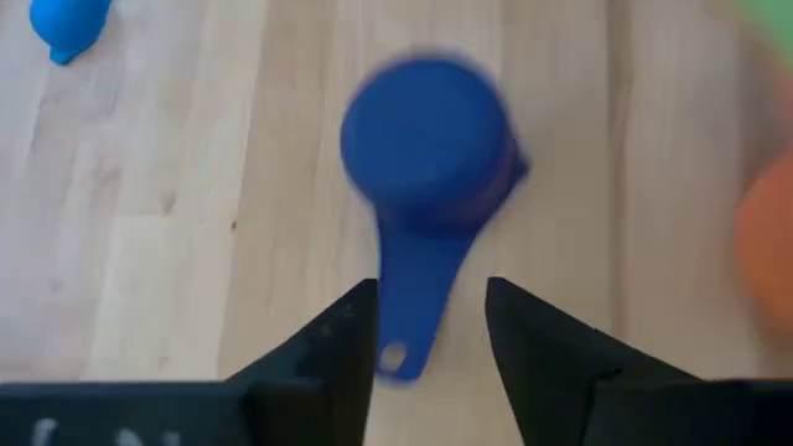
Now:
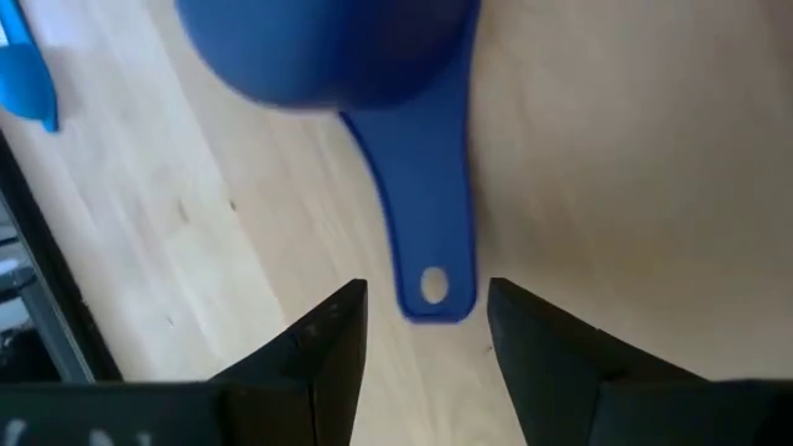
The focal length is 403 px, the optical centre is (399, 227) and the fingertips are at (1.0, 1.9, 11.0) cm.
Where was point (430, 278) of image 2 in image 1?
[390, 351]
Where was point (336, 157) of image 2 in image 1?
[355, 239]
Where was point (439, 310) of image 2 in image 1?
[393, 374]
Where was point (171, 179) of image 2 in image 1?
[177, 176]
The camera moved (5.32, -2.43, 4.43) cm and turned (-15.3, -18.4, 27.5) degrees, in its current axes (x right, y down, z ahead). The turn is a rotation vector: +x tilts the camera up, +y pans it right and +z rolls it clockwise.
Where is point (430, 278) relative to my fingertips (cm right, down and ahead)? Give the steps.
Same point in image 1: (390, 351)
Lens distortion: small
With the camera's turn undone = (390, 351) rotated by (15.3, 18.4, -27.5) degrees = (551, 206)
Disparity in x = 551 - 430 = 121 px
Pixels from centre = 551 - 399 = 152 px
Depth = (focal length * move right - pixels from centre * move ahead) / disparity = (403 * 5.32 - 152 * 4.43) / 121 = (2143.96 - 673.36) / 121 = 1470.6 / 121 = 12.2 cm
Right of the camera = (x - centre x) * depth / focal length = (430 - 399) * 12.2 / 403 = 0.9 cm
Down from the camera = (y - centre y) * depth / focal length = (278 - 227) * 12.2 / 403 = 1.5 cm
From the fingertips = (right, down, depth) - fingertips = (0.9, 1.5, 12.2) - (1.0, 1.9, 11.0) = (-0.1, -0.4, 1.2) cm
Is that point where the fingertips would close? maybe
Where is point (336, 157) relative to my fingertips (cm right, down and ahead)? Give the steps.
Same point in image 1: (355, 239)
Lens distortion: small
With the camera's turn undone = (355, 239) rotated by (15.3, 18.4, -27.5) degrees = (467, 120)
Disparity in x = 467 - 336 = 131 px
Pixels from centre = 467 - 399 = 68 px
Depth = (focal length * move right - pixels from centre * move ahead) / disparity = (403 * 5.32 - 68 * 4.43) / 131 = (2143.96 - 301.24) / 131 = 1842.72 / 131 = 14.1 cm
Right of the camera = (x - centre x) * depth / focal length = (336 - 399) * 14.1 / 403 = -2.2 cm
Down from the camera = (y - centre y) * depth / focal length = (157 - 227) * 14.1 / 403 = -2.4 cm
From the fingertips = (right, down, depth) - fingertips = (-2.2, -2.4, 14.1) - (1.0, 1.9, 11.0) = (-3.2, -4.3, 3.1) cm
Is that point where the fingertips would close? no
